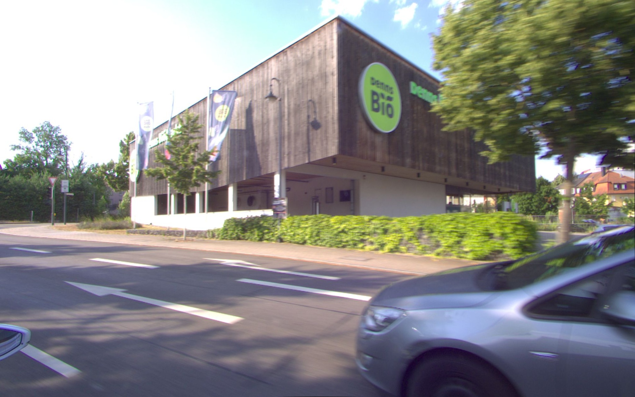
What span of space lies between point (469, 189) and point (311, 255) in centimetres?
2684

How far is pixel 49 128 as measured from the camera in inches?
2639

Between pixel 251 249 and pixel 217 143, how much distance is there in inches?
294

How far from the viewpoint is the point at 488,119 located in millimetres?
6202

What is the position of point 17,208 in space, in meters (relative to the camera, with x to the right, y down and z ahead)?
(-40.64, 0.54, 43.84)

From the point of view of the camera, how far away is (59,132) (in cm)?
6864

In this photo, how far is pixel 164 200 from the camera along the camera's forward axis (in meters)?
35.6

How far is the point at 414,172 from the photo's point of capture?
20.7 metres

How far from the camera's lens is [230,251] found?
37.2 feet

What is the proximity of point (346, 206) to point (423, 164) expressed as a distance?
555 cm

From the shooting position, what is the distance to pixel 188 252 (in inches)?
450

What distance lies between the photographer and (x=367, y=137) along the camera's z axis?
562 inches

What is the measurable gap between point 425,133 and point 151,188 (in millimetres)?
23810

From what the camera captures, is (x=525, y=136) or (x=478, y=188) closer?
(x=525, y=136)

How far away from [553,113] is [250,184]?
912 inches

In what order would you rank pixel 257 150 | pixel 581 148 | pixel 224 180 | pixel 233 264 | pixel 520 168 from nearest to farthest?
pixel 581 148, pixel 233 264, pixel 257 150, pixel 224 180, pixel 520 168

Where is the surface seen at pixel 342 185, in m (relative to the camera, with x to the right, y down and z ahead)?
(1.62, -1.21, 21.28)

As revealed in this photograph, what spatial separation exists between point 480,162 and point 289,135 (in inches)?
619

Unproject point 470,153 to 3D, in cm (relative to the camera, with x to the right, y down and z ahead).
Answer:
(1055, -343, 2248)

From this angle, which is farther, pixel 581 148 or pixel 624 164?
pixel 581 148

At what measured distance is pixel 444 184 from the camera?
1086 inches

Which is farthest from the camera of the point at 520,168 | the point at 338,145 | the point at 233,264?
the point at 520,168

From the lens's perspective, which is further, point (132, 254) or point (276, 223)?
point (276, 223)
